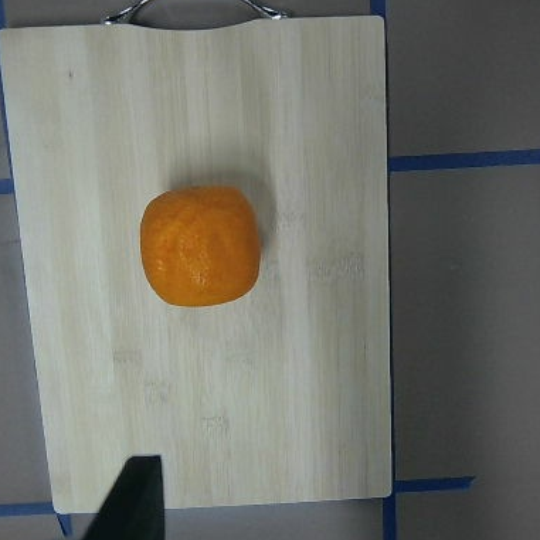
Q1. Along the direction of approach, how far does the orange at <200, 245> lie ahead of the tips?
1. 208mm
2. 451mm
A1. 1

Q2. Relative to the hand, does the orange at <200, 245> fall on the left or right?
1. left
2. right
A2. 1

